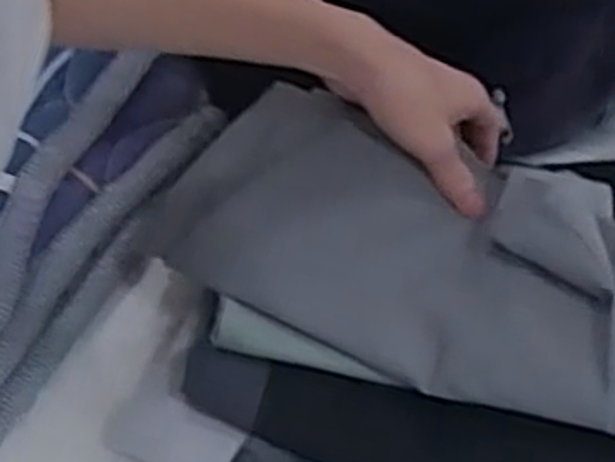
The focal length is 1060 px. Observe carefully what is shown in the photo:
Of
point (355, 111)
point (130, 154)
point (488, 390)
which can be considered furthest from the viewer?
point (130, 154)

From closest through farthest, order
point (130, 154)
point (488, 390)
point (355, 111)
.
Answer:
point (488, 390) < point (355, 111) < point (130, 154)

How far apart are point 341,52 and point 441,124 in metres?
0.078

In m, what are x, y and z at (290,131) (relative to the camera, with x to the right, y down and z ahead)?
(-0.010, -0.059, 0.632)

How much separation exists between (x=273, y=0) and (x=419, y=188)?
0.147m

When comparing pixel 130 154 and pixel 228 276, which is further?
pixel 130 154

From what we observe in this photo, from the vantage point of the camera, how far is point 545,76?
0.779m

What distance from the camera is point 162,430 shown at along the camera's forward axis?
1.917 ft

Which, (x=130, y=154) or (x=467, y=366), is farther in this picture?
(x=130, y=154)

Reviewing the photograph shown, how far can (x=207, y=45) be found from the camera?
20.97 inches

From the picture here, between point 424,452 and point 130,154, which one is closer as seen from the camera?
point 424,452

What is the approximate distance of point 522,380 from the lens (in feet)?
1.814

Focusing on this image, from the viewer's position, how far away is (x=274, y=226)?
0.589 metres

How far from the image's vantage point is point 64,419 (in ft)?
1.991

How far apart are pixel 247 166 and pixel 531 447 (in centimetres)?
22.2

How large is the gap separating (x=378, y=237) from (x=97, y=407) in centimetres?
19.0

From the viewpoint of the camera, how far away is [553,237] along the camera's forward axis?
574 millimetres

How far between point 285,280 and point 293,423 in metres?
0.077

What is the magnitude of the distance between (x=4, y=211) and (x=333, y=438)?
0.227 meters

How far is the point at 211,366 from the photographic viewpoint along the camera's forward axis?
580 mm

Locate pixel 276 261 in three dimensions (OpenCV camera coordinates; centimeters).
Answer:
(-1.7, 1.6, 58.3)

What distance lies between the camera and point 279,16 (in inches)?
20.99

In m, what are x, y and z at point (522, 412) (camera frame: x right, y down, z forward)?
(0.111, 0.094, 0.554)
